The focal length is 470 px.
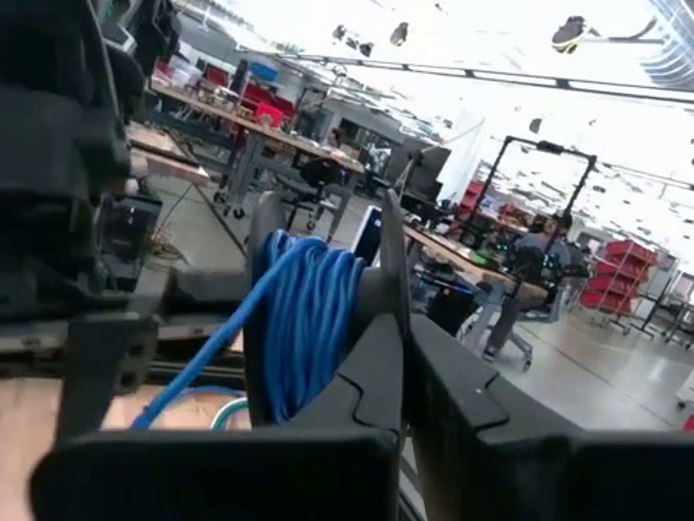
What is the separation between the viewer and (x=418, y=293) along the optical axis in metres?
3.36

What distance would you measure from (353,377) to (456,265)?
9.910 feet

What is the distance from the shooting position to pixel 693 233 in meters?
4.75

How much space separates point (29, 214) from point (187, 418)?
1.416 feet

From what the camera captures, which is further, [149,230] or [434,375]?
[149,230]

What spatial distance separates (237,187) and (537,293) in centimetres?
285.6

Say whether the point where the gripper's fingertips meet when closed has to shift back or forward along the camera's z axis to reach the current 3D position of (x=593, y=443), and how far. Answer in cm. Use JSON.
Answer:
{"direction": "back", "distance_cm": 7.5}

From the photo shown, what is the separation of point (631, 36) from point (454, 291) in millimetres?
2225

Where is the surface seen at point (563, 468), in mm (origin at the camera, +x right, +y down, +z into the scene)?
(18, 17, 38)

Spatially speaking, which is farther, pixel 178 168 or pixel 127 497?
pixel 178 168

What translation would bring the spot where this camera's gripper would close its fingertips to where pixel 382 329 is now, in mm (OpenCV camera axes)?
(-5, -4, -18)

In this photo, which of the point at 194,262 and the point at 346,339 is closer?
the point at 346,339

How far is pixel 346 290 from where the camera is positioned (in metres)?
0.12

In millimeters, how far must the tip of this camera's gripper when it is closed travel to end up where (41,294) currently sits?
138

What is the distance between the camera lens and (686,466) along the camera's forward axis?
0.03 m

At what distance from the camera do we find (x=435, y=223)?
144.18 inches

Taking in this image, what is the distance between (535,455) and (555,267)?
363.7cm

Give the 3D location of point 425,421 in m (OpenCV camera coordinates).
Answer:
(0.013, 0.027, 0.079)

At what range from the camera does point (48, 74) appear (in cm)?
16.0

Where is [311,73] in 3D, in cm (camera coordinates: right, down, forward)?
(-39.7, -210.6, 517.8)

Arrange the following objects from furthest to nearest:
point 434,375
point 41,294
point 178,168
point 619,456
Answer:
point 178,168
point 41,294
point 434,375
point 619,456

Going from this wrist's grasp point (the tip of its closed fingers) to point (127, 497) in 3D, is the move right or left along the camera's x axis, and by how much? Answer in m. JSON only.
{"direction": "left", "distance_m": 0.028}

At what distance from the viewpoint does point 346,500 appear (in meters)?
0.03

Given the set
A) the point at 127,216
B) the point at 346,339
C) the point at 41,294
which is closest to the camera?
the point at 346,339

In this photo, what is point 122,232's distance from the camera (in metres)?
2.37

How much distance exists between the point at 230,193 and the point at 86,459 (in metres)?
4.68

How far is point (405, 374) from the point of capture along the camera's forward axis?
0.280 feet
